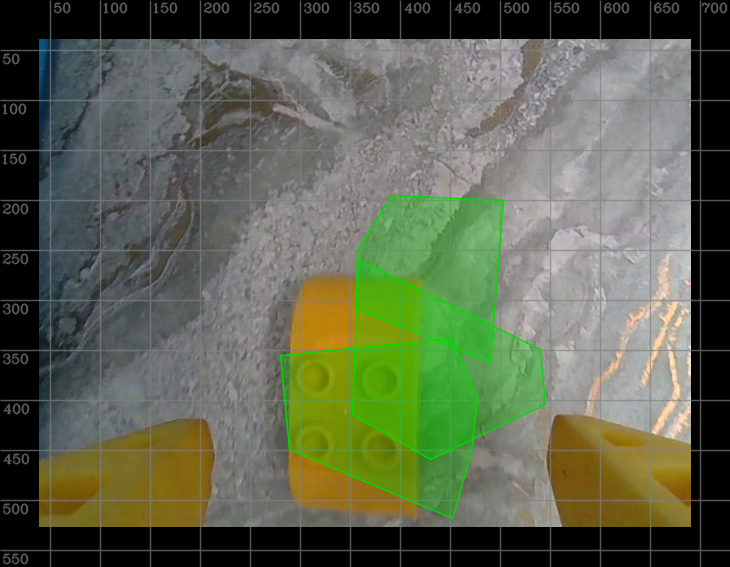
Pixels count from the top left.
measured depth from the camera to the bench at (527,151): 0.129 metres
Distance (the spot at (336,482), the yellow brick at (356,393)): 0.023 metres
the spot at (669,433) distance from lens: 0.124 metres
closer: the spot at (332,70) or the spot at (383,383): the spot at (383,383)
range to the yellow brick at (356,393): 0.118 metres
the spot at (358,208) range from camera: 0.137 metres
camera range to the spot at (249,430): 0.144 metres
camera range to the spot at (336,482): 0.121 metres
